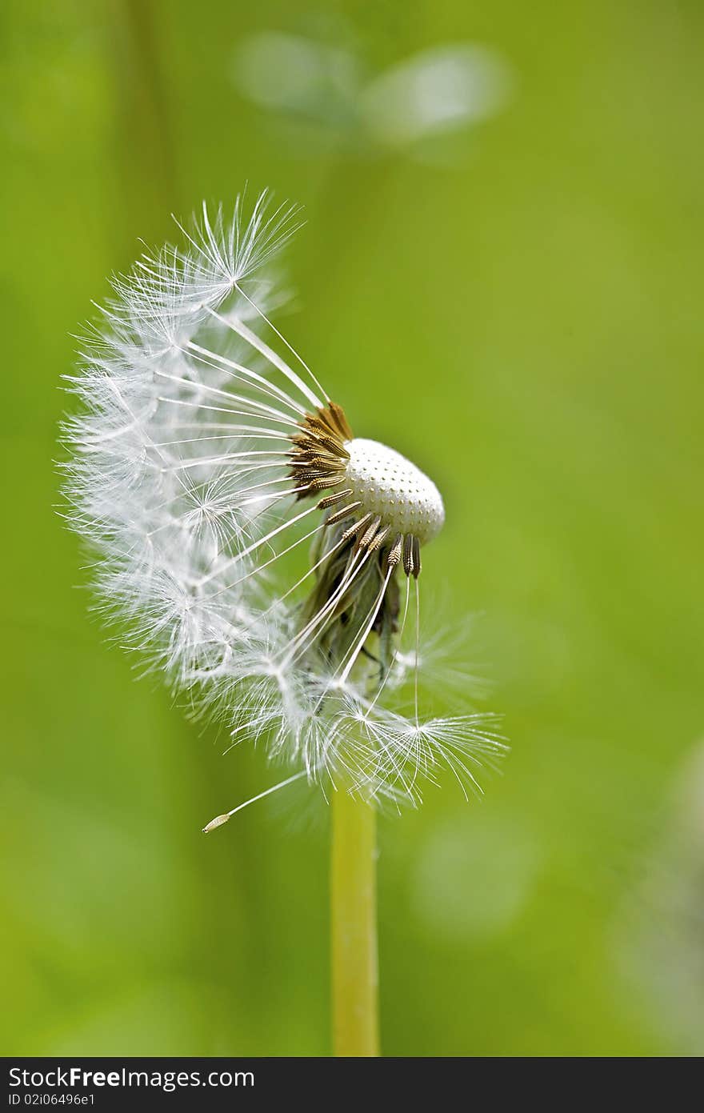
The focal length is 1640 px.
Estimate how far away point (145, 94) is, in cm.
15.2
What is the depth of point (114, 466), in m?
0.12
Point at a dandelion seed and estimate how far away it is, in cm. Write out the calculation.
Pixel: (247, 515)
Endpoints: (140, 262), (394, 805)
Apparent span = √((394 - 140)² + (805 - 262)²) = 599 px
True span ≈ 4.4 cm
Distance from the camera = focal length × true span / apparent span = 1640 × 4.4 / 599 = 12.0 cm
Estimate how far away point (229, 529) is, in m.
0.12
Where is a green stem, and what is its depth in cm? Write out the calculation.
Pixel: (353, 927)
Endpoints: (342, 787), (355, 1054)
Apparent span = √((355 - 342)² + (1054 - 787)²) = 267 px
True span ≈ 1.8 cm
Distance from the camera = focal length × true span / apparent span = 1640 × 1.8 / 267 = 11.1 cm
